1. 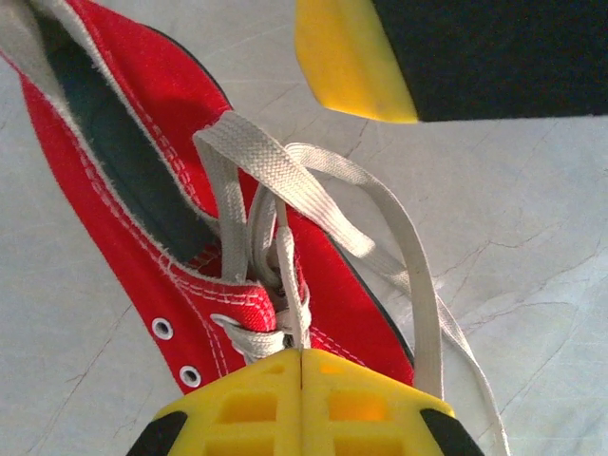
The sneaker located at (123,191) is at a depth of 10 cm.
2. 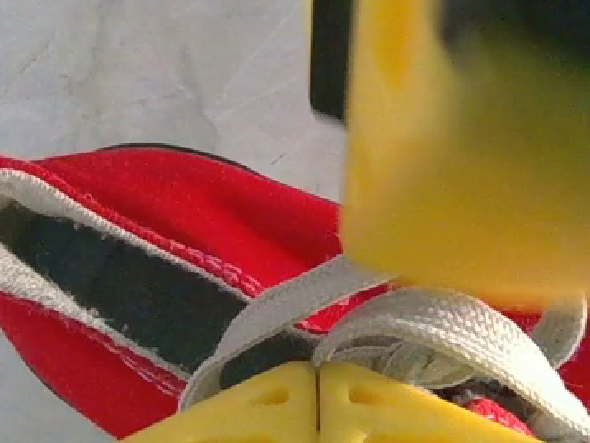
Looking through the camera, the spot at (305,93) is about 19 cm away.
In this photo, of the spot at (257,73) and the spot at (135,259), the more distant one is the spot at (257,73).
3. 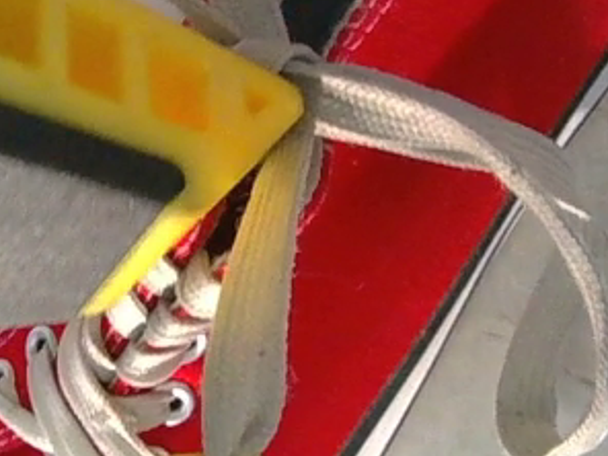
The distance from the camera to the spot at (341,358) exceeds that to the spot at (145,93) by 6 cm.
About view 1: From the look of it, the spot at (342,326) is 14 cm from the camera.
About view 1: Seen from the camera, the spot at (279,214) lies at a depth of 11 cm.
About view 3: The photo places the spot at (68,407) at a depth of 16 cm.
